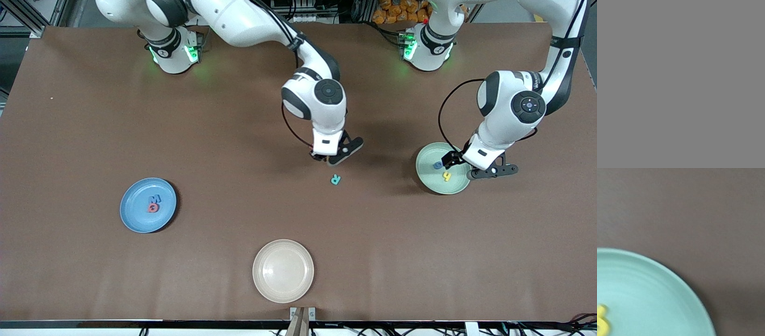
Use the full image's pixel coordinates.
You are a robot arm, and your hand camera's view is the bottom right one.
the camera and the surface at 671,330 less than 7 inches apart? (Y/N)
N
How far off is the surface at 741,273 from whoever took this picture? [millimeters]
298 millimeters
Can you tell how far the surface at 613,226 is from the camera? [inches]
11.6 inches
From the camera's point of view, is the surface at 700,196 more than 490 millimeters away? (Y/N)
N
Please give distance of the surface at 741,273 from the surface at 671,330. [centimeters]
8.5 centimeters
